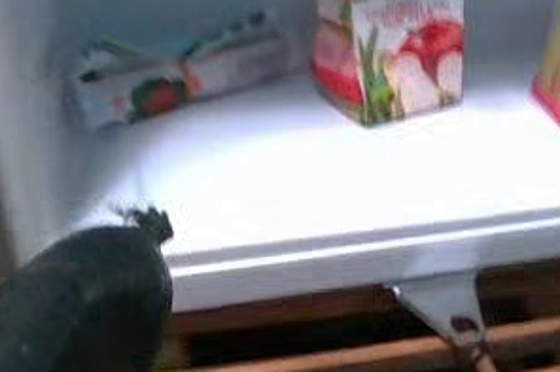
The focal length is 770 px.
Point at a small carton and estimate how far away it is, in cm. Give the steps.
Position in the image: (388, 12)
Edge pixels: (316, 12), (462, 12)
Apparent size = 462 − 316 = 146 px
Actual size ≈ 8.0 cm
Depth = focal length × actual size ÷ apparent size = 770 × 8.0 ÷ 146 = 42.2 cm
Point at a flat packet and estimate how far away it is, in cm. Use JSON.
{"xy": [182, 67], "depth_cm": 42.8}
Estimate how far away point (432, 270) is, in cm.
37.3
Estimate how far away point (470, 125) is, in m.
0.44
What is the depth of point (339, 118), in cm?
43.6
